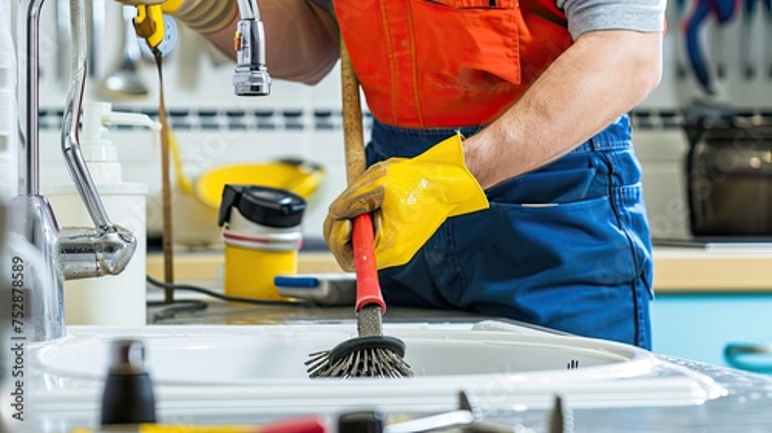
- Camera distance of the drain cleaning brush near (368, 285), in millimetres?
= 2050
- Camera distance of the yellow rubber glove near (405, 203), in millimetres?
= 2181
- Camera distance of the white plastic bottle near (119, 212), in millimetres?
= 2298
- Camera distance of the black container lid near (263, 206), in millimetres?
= 2626
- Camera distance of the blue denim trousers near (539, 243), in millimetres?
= 2483
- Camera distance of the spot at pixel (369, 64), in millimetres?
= 2539
